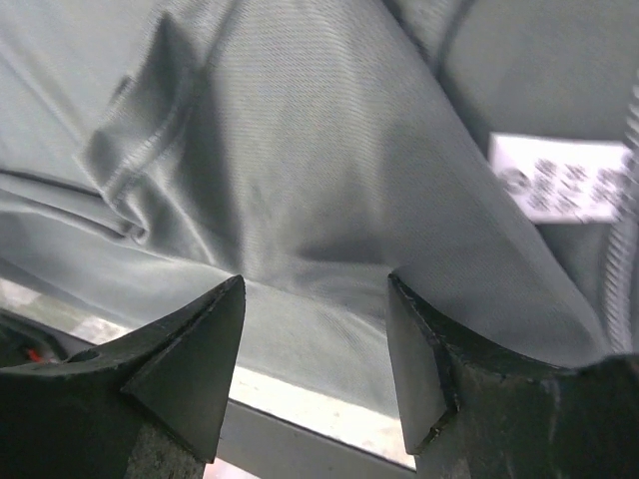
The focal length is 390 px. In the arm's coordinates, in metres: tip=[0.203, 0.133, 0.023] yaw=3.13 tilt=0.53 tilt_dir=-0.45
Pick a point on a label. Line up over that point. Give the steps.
Label: pixel (560, 180)
Spot straight below the gripper: (331, 263)
Error right in the picture ≈ 0.067 m
Error up in the picture ≈ 0.055 m
Picture right, in the arm's axes = (cos(yaw), sin(yaw)) = (cos(3.13), sin(3.13)) = (-1.000, 0.012)
Picture up, in the arm's axes = (-sin(yaw), cos(yaw)) = (-0.012, -1.000)
Move = error right * picture right + error up * picture up = 0.067 * (-1.000, 0.012) + 0.055 * (-0.012, -1.000) = (-0.068, -0.054) m
New position = tip + move = (0.203, 0.133) + (-0.068, -0.054) = (0.135, 0.079) m
Distance to move = sqrt((-0.068)^2 + (-0.054)^2) = 0.087 m
Lined up before the move (within 0.02 m)? 0.087 >= 0.02, so no
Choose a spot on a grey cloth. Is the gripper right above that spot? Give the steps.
Grey cloth: pixel (281, 144)
Spot straight below the gripper: (331, 263)
Error right in the picture ≈ -0.019 m
Error up in the picture ≈ 0.049 m
Picture right, in the arm's axes = (cos(yaw), sin(yaw)) = (cos(3.13), sin(3.13)) = (-1.000, 0.012)
Picture up, in the arm's axes = (-sin(yaw), cos(yaw)) = (-0.012, -1.000)
Move = error right * picture right + error up * picture up = -0.019 * (-1.000, 0.012) + 0.049 * (-0.012, -1.000) = (0.018, -0.049) m
New position = tip + move = (0.203, 0.133) + (0.018, -0.049) = (0.221, 0.084) m
Distance to move = sqrt(0.018^2 + (-0.049)^2) = 0.052 m
Lined up (within 0.02 m)? 0.052 >= 0.02, so no
